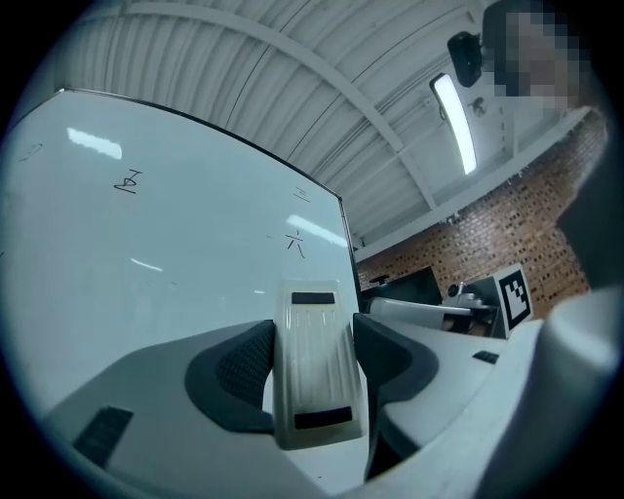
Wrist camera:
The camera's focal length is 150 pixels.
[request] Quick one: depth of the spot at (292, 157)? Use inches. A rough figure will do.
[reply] 58 in
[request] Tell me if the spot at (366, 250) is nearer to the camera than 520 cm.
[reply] Yes
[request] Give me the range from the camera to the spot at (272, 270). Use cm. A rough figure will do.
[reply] 22 cm
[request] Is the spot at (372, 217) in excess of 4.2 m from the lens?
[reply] No
